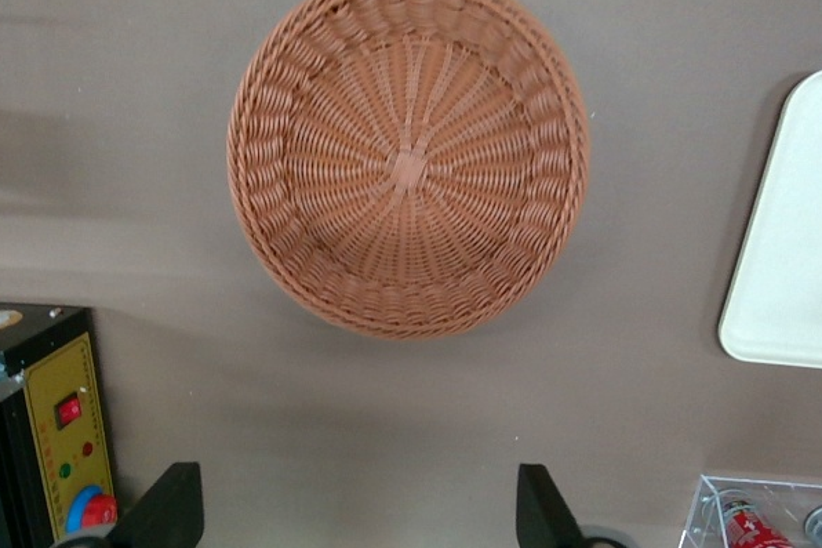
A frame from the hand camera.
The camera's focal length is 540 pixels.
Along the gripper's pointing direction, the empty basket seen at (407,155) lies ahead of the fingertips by 331 mm.
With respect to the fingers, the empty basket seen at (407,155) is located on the right.
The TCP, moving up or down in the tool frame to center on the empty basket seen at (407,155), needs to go 126 mm up.
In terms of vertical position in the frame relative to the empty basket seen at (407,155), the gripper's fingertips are further down.
